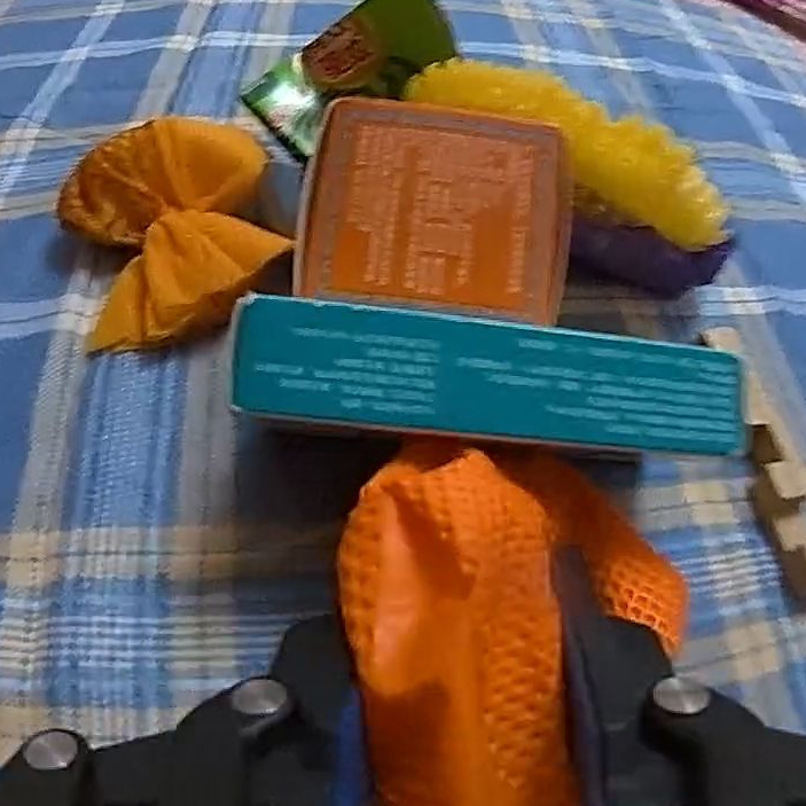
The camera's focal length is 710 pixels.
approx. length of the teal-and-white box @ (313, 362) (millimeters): 87
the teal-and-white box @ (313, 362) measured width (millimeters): 19
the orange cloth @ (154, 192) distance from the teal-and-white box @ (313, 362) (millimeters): 95
